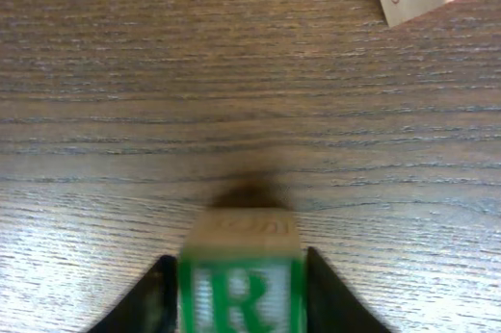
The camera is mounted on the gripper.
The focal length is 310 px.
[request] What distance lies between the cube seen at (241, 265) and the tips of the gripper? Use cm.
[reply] 2.1 cm
